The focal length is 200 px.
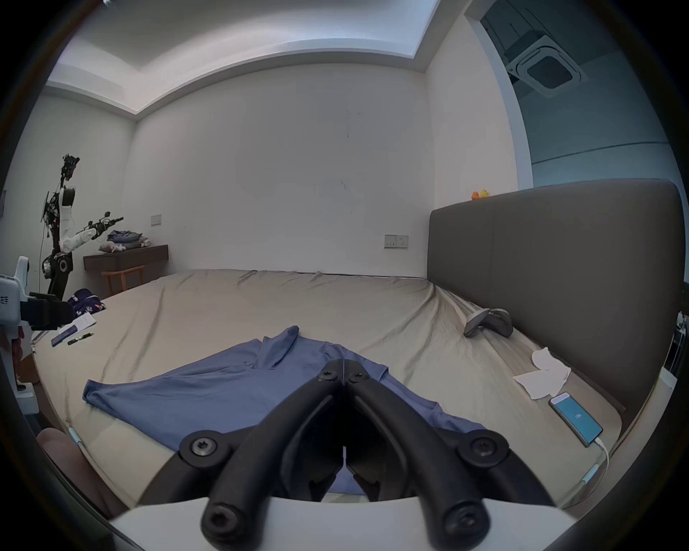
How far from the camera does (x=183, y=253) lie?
143.1 centimetres

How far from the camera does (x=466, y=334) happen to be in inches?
21.77

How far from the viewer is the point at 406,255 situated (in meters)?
1.453

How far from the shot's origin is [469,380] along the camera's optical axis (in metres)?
0.355

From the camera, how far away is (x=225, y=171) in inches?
51.23

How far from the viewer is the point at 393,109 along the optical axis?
1.220 meters

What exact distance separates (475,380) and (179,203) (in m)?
2.173

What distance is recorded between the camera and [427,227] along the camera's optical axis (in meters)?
1.409

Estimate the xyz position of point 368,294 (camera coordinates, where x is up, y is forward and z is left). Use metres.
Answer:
(-0.094, 1.002, -0.119)

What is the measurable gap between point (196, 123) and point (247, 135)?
0.645 metres

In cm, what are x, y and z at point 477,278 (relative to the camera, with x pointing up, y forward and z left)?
(-1.2, 79.6, -60.1)

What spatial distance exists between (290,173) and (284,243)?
51.6 centimetres

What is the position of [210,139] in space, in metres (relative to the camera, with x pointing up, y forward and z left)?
(1.156, 1.229, 1.135)

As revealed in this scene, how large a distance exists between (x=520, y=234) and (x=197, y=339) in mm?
1088

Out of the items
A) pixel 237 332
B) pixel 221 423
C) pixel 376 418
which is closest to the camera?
pixel 376 418

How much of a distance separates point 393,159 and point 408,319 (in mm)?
1188

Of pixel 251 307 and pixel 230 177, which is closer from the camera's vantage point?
pixel 251 307

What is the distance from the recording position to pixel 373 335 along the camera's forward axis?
586 millimetres

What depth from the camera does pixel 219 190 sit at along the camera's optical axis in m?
1.332

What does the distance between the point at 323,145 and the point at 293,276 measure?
3.197ft

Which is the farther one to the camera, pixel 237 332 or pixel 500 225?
pixel 500 225

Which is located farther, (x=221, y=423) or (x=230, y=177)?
(x=230, y=177)

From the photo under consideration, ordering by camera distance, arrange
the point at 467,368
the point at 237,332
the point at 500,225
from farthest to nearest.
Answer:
the point at 500,225
the point at 237,332
the point at 467,368
